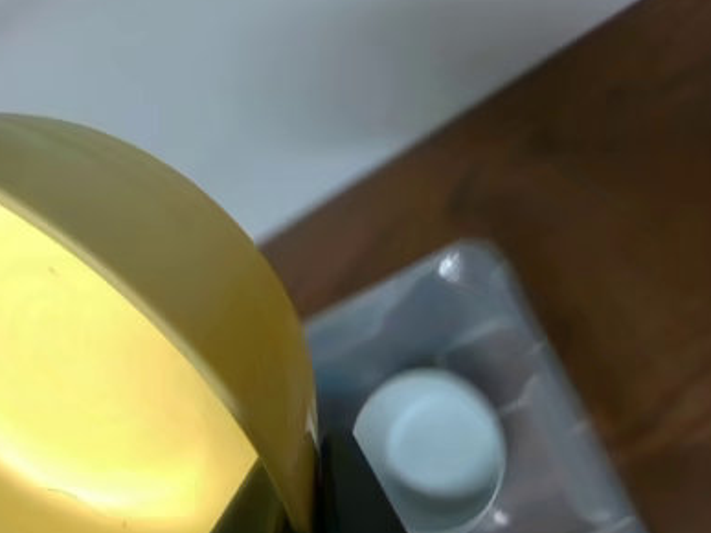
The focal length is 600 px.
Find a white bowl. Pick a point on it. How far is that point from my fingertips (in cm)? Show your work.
Where the fingertips would meet: at (305, 475), depth ≈ 9.5 cm
White bowl: at (428, 436), depth ≈ 49.8 cm
Ahead = object depth − fingertip depth = 49.8 − 9.5 = 40.3 cm
Right of the fingertips ≈ 10.2 cm
Down from the fingertips ≈ 11.6 cm
Straight-line distance = √(ahead² + right² + down²) = √(40.3² + 10.2² + 11.6²) = 43.2 cm
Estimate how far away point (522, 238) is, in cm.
52.1
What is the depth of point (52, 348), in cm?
13.0
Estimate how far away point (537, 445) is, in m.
0.459
